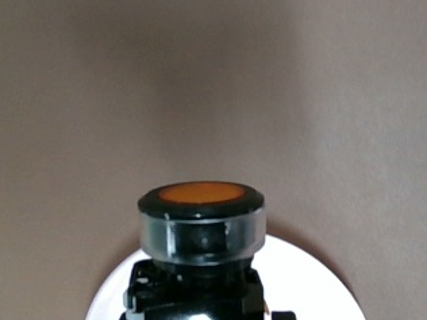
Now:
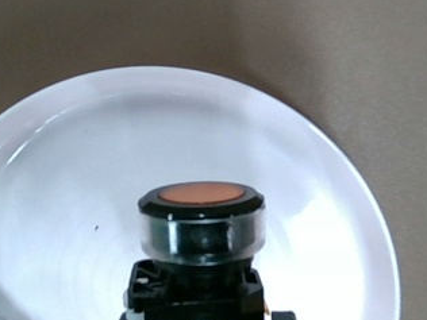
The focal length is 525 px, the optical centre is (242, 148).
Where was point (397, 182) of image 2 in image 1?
[373, 288]
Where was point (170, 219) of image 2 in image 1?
moved
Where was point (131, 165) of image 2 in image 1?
hidden
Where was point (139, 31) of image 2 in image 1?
hidden
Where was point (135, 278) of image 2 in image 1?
on the gripper
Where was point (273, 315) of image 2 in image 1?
on the gripper
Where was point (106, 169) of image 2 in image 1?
hidden
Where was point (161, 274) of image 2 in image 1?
on the gripper
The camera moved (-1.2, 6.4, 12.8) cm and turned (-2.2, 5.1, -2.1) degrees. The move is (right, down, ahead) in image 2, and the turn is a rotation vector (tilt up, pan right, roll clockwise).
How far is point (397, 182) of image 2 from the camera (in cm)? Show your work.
Match in image 1: (373, 288)
Lens distortion: small
Without the rotation = (373, 288) rotated by (2.2, -5.1, 2.1) degrees = (319, 268)
Disparity in y = 268 − 182 = 86 px
Pixels from centre = 268 − 148 = 120 px
Depth = (focal length × move down − pixels from centre × move ahead) / disparity = (525 × 6.4 − 120 × 12.8) / 86 = (3360 − 1536) / 86 = 1824 / 86 = 21.2 cm
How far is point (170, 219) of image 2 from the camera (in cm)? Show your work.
Match in image 1: it moved, so can't triangulate
Depth ≈ 13.2 cm
